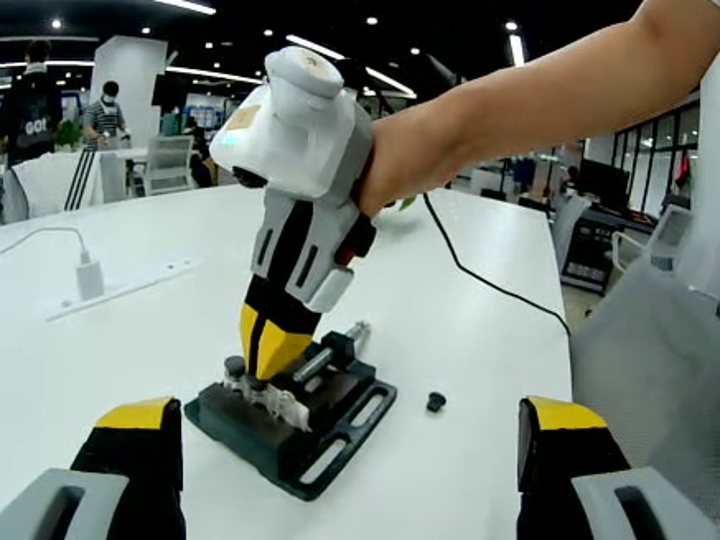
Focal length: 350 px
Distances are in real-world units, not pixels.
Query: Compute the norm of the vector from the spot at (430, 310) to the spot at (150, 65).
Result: About 237 inches.
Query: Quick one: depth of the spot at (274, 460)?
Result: About 8 inches.
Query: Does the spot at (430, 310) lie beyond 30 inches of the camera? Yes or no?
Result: No.
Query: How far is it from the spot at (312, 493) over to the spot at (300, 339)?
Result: About 4 inches.
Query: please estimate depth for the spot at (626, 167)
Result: About 183 inches.
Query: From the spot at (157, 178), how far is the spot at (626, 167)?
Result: About 273 inches.
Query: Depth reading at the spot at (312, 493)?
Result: About 8 inches.
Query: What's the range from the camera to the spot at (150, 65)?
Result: About 163 inches.
